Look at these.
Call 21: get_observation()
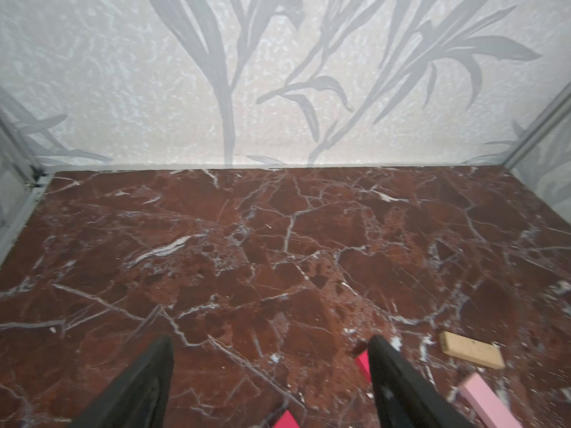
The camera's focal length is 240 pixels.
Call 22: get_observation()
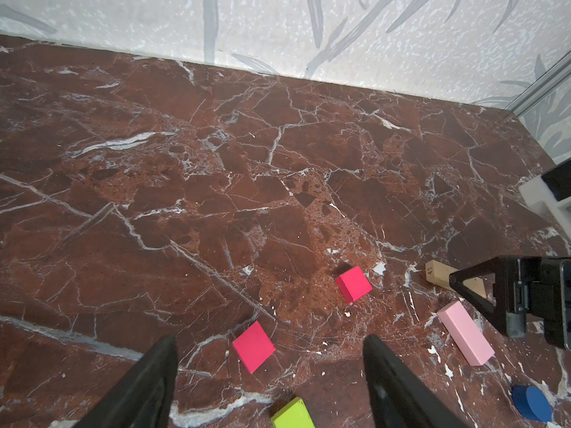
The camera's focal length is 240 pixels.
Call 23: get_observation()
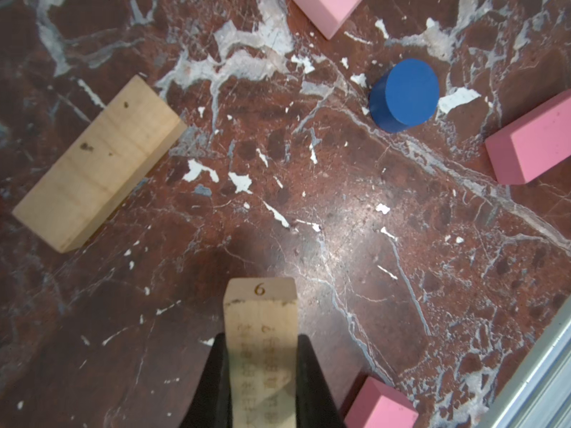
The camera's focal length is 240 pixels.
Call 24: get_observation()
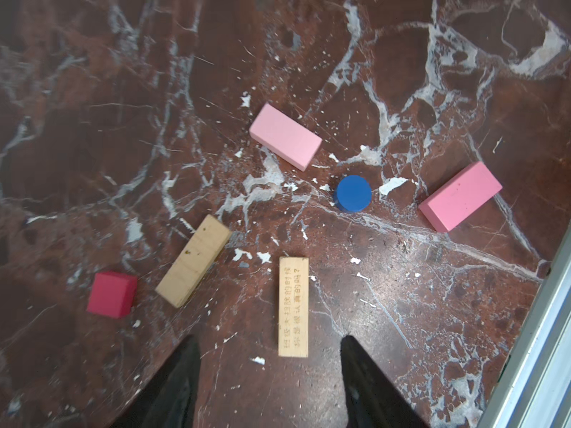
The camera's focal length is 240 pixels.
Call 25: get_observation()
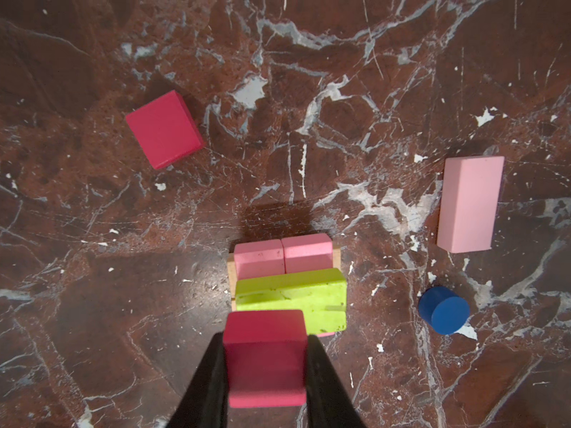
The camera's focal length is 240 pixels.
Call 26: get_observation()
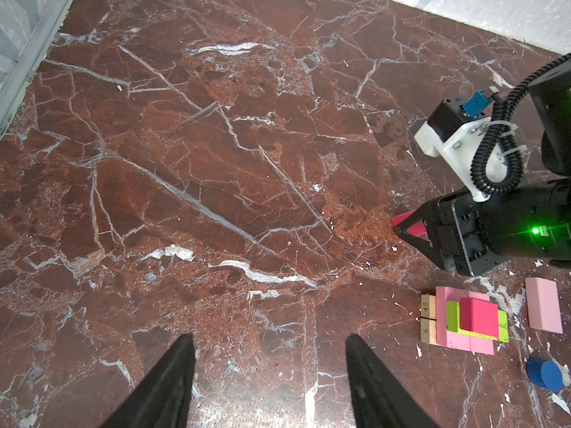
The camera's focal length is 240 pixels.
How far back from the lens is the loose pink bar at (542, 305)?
Approximately 12.7 inches
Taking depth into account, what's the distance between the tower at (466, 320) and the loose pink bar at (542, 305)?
Approximately 6.2 inches
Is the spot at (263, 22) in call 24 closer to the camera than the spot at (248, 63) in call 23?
No
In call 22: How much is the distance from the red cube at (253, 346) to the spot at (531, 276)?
Approximately 9.9 inches
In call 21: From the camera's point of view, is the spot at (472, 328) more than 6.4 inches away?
Yes
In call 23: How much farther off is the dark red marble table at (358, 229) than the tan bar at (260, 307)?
Approximately 2.4 inches
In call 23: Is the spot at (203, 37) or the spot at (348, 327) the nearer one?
The spot at (203, 37)
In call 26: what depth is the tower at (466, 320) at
Approximately 10.0 inches
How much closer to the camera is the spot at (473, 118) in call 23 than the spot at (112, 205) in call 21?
10.5 inches
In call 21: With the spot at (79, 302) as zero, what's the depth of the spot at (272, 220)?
Approximately 5.7 inches
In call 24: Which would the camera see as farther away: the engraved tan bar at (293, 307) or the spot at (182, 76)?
The spot at (182, 76)
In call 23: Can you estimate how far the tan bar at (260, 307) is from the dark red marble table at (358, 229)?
Approximately 3.2 inches
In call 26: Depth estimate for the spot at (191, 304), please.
Approximately 10.0 inches
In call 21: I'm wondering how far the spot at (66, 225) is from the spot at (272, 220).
Approximately 13.6 inches
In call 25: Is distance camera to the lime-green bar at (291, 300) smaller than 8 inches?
Yes
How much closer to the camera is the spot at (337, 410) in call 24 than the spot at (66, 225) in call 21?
6.6 inches
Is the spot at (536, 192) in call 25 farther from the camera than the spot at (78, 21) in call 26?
No
